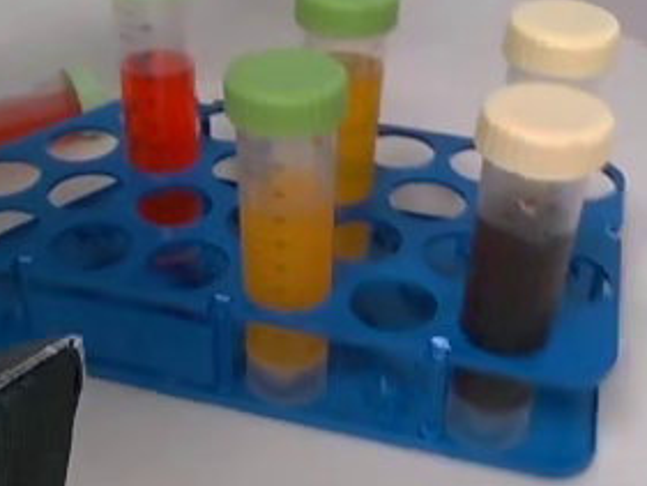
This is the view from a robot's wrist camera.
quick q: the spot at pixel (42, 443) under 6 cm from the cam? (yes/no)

No.

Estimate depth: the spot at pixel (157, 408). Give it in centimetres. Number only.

30.5

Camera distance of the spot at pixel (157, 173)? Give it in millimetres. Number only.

342

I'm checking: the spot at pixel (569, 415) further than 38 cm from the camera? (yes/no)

No.

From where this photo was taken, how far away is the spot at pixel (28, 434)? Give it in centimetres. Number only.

8.0

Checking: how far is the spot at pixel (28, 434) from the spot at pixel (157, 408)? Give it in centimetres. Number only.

23.0

